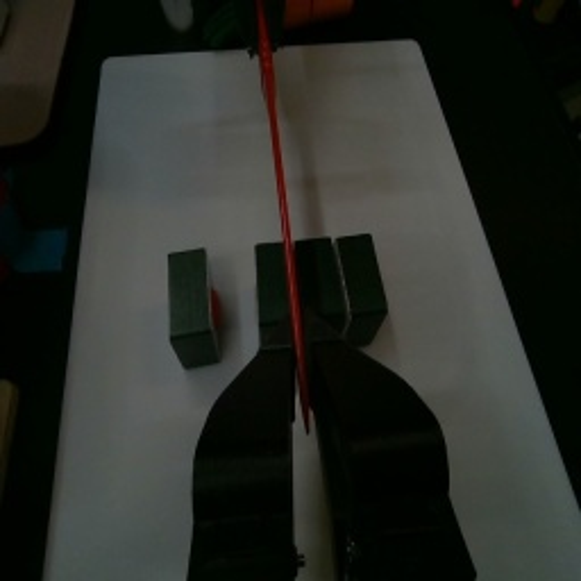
1. At what distance from the camera does point (76,85) appear, in mm?
250
2. Point to the white cutting board.
(432,205)
